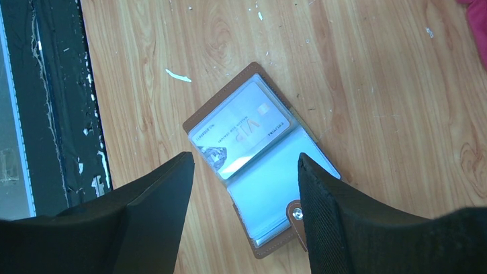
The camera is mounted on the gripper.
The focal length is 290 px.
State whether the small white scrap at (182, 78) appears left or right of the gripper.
Left.

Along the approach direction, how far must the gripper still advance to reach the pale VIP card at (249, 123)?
Estimated 9.5 centimeters.

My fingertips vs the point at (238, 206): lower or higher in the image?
In the image, the fingertips appear higher than the point at (238, 206).

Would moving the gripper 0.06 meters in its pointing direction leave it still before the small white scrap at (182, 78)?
Yep

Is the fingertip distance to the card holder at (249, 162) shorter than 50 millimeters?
Nope

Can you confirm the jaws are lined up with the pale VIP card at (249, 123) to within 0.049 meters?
Nope

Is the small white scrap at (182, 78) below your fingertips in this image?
Nope.

